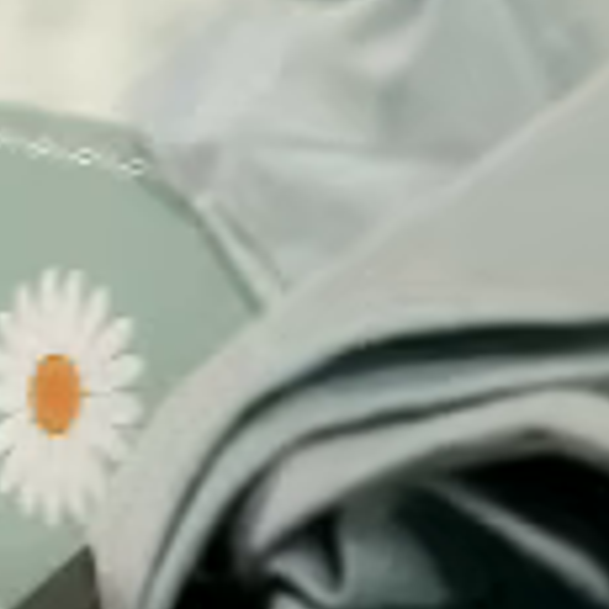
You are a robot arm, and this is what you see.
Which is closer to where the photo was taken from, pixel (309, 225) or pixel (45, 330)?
Pixel (309, 225).
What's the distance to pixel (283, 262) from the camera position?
49.1 centimetres.
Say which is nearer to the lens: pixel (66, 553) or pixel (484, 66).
Pixel (484, 66).
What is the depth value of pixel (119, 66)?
56.8 centimetres.
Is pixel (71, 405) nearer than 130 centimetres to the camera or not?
Yes.
